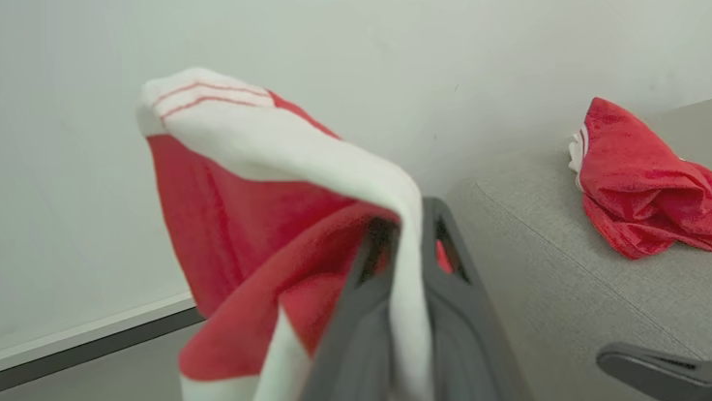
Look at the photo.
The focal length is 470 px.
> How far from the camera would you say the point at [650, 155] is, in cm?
48.0 cm
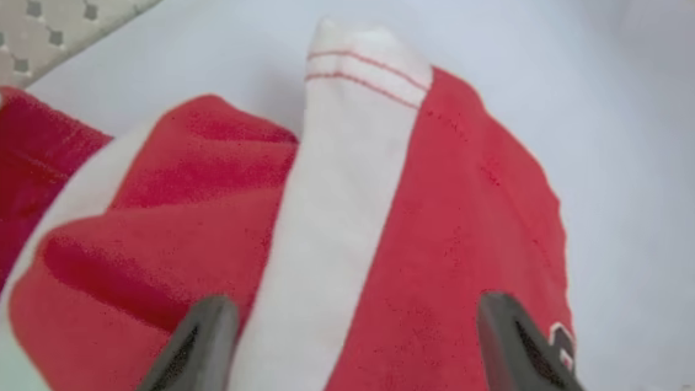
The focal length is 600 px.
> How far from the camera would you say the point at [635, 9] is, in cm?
18.5 cm
